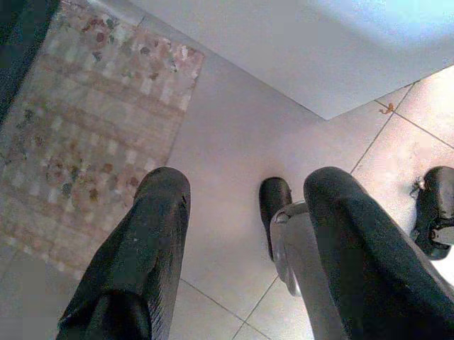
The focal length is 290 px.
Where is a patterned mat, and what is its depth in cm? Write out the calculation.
Position in the image: (78, 134)
Endpoints: (32, 254), (139, 27)
Apparent size = √((139 − 32)² + (254 − 27)²) = 251 px
Physical size ≈ 58.9 cm
Depth = focal length × physical size / apparent size = 290 × 58.9 / 251 = 68.1 cm
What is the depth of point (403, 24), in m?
0.208
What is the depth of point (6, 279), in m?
0.709
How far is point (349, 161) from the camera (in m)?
0.600
